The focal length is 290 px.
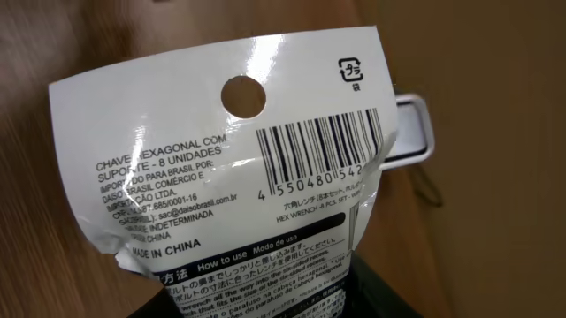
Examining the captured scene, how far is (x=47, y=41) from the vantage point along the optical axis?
253mm

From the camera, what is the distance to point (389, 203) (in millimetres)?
450

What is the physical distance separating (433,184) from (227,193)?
19.03 inches

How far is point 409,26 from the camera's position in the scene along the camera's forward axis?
428 millimetres

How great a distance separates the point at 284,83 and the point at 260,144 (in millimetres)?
16

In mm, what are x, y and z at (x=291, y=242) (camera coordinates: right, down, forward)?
(3, 20, 68)

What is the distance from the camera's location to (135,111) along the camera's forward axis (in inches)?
2.36

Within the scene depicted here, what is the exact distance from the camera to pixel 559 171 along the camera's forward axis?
335 mm

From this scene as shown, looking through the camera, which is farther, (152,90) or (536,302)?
(536,302)

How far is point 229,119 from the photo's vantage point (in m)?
0.06

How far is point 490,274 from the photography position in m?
0.43

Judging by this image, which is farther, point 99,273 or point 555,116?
point 555,116

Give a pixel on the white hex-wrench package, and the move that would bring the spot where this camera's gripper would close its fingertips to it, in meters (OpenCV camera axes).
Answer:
[221, 177], offset (-0.012, -0.031, -0.033)

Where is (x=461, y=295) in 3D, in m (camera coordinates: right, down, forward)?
(0.308, 0.234, 0.483)

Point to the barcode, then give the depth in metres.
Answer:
[318, 159], 0.068 metres

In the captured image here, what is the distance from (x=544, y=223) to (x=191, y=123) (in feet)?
1.55

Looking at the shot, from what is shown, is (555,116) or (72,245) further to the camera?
(555,116)

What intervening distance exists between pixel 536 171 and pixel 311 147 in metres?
0.42

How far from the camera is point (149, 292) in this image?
0.876 feet
